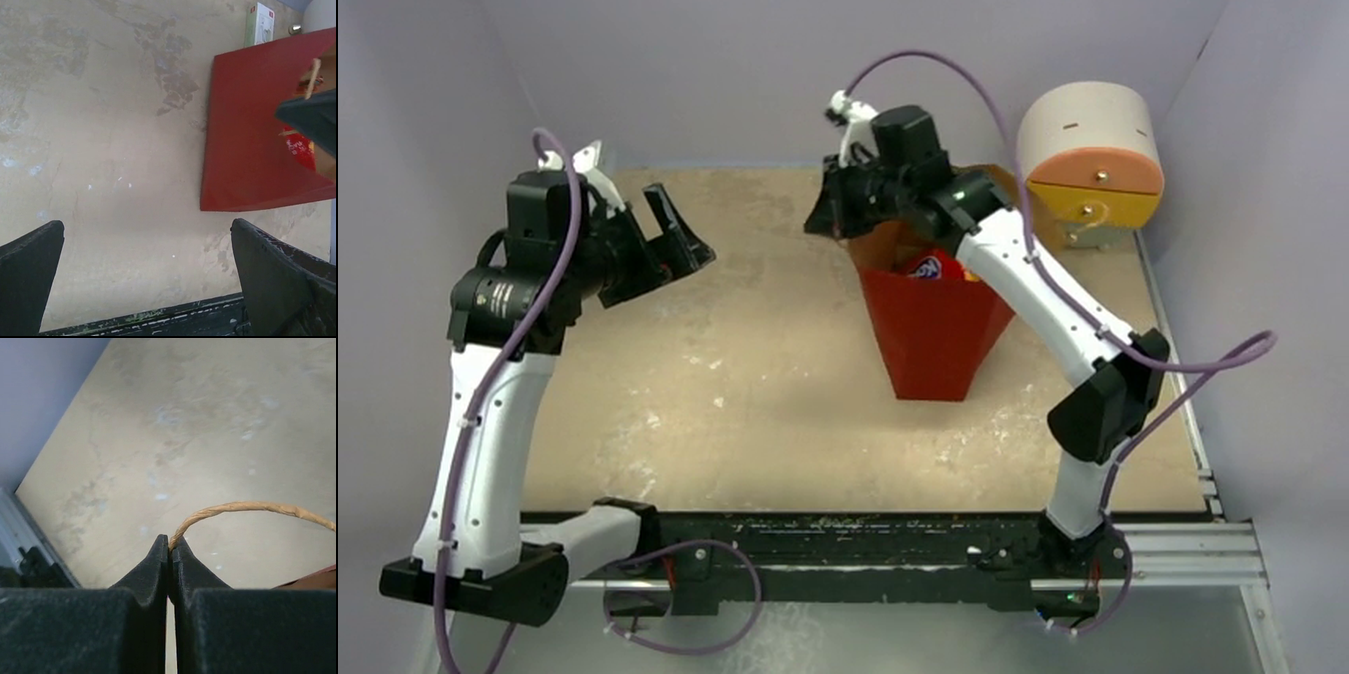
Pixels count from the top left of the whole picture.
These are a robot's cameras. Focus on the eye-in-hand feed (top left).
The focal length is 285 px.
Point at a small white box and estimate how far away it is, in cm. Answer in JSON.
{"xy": [259, 22], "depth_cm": 61.2}
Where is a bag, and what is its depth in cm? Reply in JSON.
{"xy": [253, 130], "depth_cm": 47.4}
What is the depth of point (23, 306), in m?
0.103
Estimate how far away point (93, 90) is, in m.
0.470
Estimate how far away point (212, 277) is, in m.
0.592
